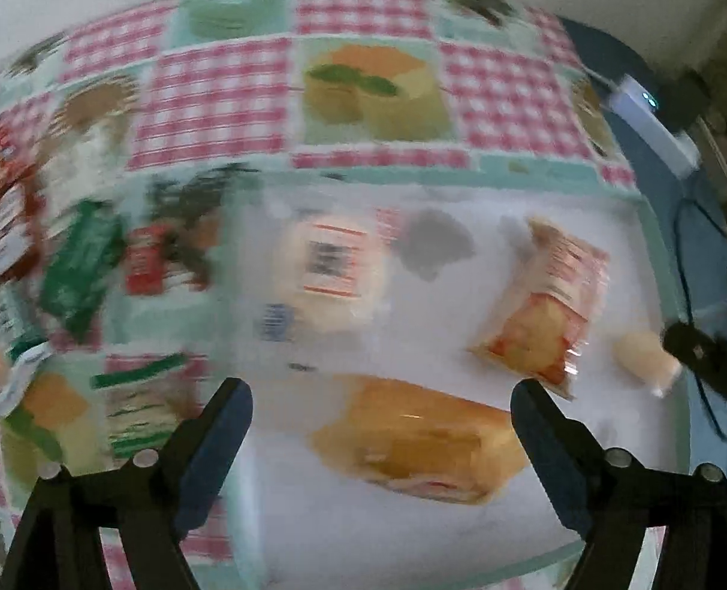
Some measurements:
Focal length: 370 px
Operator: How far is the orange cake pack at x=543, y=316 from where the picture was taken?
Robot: 17.4 centimeters.
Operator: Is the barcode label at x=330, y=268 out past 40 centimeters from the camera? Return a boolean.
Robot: False
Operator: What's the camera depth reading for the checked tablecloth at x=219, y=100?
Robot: 23.1 centimeters.
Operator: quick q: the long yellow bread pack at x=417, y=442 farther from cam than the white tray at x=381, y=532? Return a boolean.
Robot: False
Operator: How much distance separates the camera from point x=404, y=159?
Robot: 23.1 centimeters.
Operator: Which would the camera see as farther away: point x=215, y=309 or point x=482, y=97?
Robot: Point x=482, y=97.
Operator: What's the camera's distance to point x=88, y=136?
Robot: 21.5 centimeters.
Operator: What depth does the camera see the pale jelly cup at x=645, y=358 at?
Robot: 18.3 centimeters.
